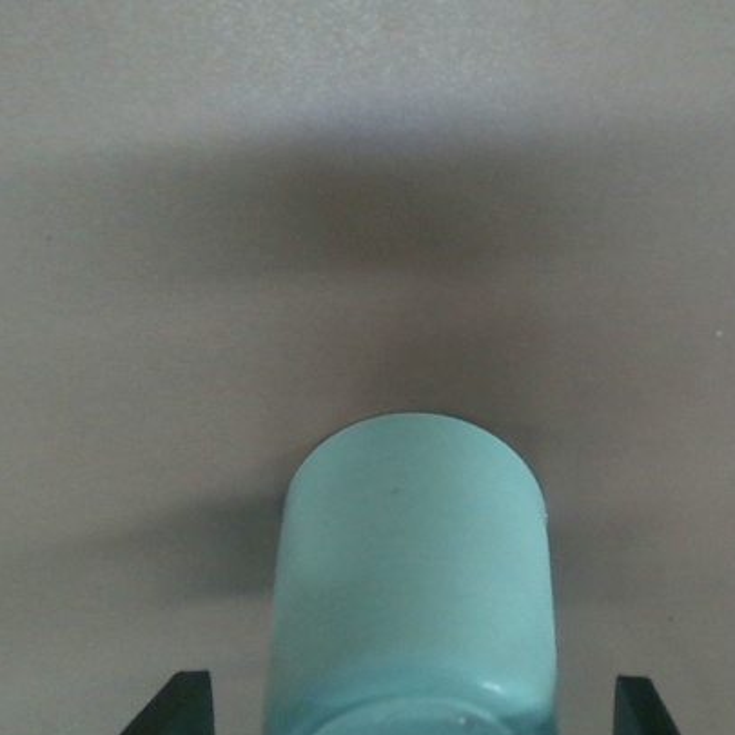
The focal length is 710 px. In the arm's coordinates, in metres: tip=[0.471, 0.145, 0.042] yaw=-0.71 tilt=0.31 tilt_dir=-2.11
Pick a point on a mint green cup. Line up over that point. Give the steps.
Mint green cup: at (412, 636)
Spot straight below the gripper: (421, 693)
Error right in the picture ~ -0.001 m
Error up in the picture ~ 0.038 m
Picture right, in the arm's axes = (cos(yaw), sin(yaw)) = (cos(-0.71), sin(-0.71)) = (0.758, -0.652)
Picture up, in the arm's axes = (-sin(yaw), cos(yaw)) = (0.652, 0.758)
Move = error right * picture right + error up * picture up = -0.001 * (0.758, -0.652) + 0.038 * (0.652, 0.758) = (0.024, 0.029) m
Goal = tip + move = (0.471, 0.145) + (0.024, 0.029) = (0.495, 0.174) m
Distance to move = sqrt(0.024**2 + 0.029**2) = 0.038 m
Lined up before moving (within 0.02 m)? 0.038 >= 0.02, so no
